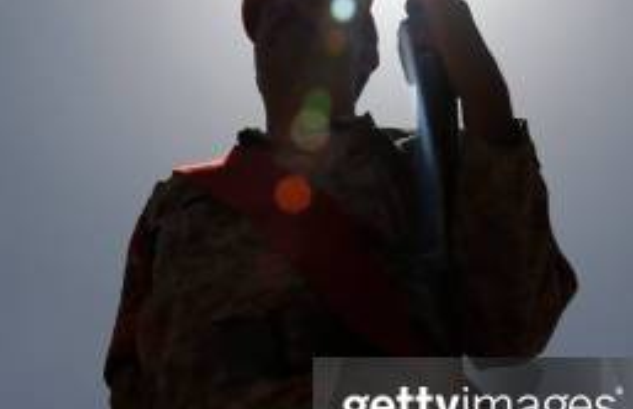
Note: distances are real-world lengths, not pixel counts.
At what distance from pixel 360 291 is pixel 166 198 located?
941 millimetres

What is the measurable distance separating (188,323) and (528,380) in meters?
0.88

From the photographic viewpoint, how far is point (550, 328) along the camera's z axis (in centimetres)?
275

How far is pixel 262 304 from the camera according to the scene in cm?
258

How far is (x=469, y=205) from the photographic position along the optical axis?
2.53 metres

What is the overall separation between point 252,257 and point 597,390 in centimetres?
113

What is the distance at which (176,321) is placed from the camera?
107 inches

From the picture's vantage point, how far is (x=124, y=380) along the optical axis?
3030 mm

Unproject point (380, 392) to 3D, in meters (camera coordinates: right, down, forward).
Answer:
(0.15, 0.45, 2.40)

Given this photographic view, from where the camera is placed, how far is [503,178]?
2.49m

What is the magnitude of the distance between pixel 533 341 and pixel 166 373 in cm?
95

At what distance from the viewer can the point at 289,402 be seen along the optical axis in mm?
2348

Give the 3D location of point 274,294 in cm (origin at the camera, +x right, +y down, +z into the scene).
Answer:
(-11, 23, 259)

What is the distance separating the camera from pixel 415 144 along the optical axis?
292 cm

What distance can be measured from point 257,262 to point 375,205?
1.19 ft

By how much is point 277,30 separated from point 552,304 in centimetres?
120

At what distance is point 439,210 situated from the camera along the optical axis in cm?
258

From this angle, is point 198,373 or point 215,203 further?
point 215,203

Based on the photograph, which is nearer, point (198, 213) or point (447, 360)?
point (447, 360)

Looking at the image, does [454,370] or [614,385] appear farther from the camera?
[614,385]

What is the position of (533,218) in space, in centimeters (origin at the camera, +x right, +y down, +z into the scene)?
(52, 4, 254)
